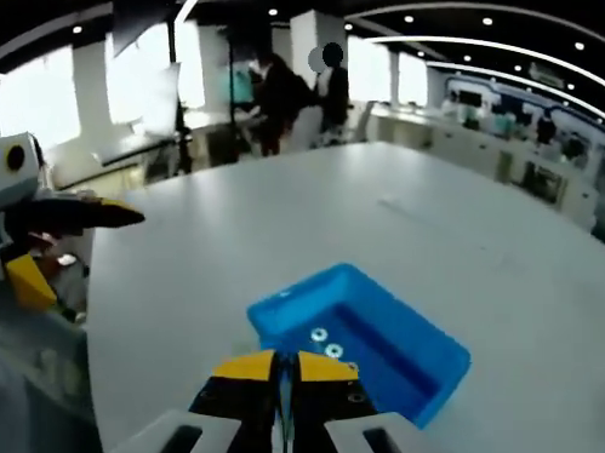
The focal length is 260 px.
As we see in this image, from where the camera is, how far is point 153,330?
23.8cm

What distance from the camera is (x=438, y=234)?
0.432 m

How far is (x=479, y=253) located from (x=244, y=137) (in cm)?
228.6

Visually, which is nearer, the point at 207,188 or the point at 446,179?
the point at 207,188

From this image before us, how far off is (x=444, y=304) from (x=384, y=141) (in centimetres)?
310.6

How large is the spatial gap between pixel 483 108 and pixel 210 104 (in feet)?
15.747

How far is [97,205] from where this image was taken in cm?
18.7

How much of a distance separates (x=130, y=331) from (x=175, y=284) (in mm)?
94

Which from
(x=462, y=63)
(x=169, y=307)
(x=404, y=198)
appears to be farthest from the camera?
(x=462, y=63)

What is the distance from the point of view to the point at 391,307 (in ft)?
0.750

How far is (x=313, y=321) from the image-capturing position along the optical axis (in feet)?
0.868

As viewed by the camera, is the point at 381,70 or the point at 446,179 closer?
the point at 446,179

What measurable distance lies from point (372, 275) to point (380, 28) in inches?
191.81

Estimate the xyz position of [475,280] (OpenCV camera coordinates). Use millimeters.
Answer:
(265, 80, 320)

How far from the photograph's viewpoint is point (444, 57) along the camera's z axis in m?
4.118

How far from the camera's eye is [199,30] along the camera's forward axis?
9.381 feet

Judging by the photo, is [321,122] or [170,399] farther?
[321,122]

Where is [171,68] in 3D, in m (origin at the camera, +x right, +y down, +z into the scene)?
(-0.407, -0.510, 0.627)

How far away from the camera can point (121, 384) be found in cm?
17.0

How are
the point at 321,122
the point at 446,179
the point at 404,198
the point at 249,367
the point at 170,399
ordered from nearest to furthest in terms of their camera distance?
the point at 249,367
the point at 170,399
the point at 404,198
the point at 446,179
the point at 321,122

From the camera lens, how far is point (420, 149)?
280.7 centimetres

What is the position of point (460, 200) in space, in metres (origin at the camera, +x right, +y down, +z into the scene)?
(0.411, -0.067, 0.576)

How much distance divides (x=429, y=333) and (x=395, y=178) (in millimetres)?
568
